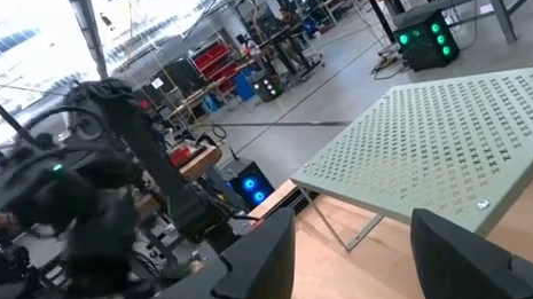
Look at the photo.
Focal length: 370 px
What is the distance that the fingertips are from the pale green perforated metal stand near <479, 147>?
Estimated at 26.1 centimeters.
